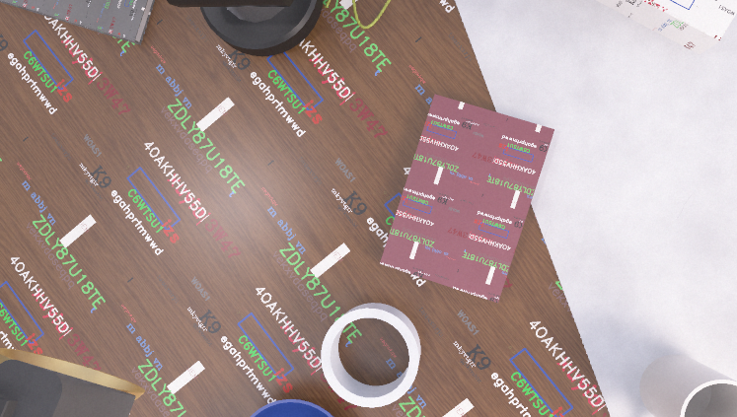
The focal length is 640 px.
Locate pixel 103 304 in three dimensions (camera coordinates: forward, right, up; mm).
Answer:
(695, -289, -104)

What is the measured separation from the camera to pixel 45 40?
2.342 feet

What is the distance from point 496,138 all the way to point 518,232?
9.4 cm

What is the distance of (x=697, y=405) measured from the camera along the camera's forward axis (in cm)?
61.4

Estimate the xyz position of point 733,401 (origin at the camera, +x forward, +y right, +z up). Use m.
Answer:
(0.566, 0.320, -0.170)

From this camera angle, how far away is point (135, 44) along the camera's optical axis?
701 mm

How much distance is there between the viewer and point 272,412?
64.9 centimetres

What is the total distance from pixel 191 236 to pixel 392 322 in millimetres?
238

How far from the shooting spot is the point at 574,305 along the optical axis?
635mm

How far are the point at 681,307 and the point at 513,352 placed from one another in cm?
16.5

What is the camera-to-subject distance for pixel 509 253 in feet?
2.064

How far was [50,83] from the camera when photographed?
28.00 inches

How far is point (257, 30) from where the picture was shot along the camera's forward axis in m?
0.649

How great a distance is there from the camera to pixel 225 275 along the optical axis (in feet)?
2.230

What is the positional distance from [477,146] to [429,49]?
0.115 meters

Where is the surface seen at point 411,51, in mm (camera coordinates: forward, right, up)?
(666, 45, 162)
